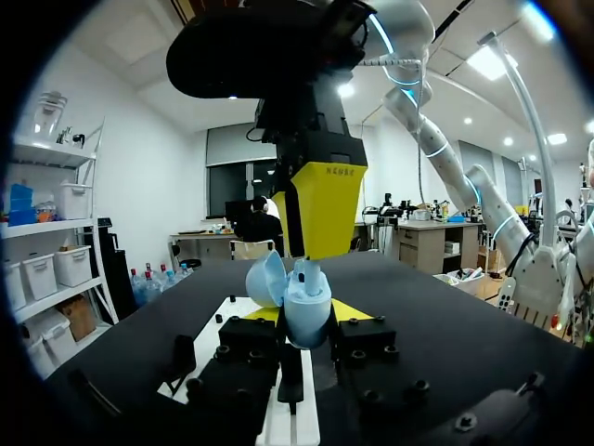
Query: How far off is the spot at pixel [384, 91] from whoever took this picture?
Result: ~1.899 m
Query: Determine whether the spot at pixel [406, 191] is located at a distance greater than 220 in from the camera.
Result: no
